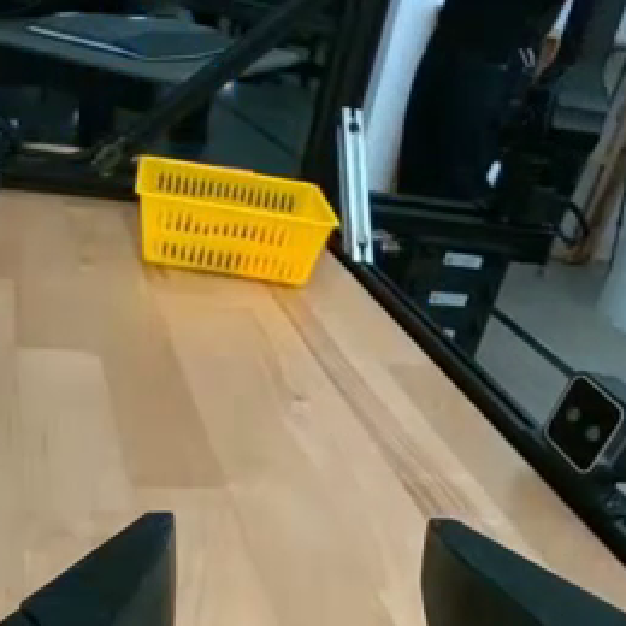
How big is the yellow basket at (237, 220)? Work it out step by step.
True size ≈ 14.4 cm
Opposite edges: (138, 207), (328, 238)
Size in pixels = √((328 − 138)² + (238 − 207)²) = 193 px
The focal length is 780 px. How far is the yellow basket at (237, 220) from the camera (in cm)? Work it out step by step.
Depth = focal length × true size / size in pixels = 780 × 14.4 / 193 = 58.2 cm
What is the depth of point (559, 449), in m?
0.43
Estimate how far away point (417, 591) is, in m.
0.33
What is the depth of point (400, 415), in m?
0.46
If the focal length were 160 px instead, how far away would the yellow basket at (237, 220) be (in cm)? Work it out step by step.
Depth = focal length × true size / size in pixels = 160 × 14.4 / 193 = 11.9 cm
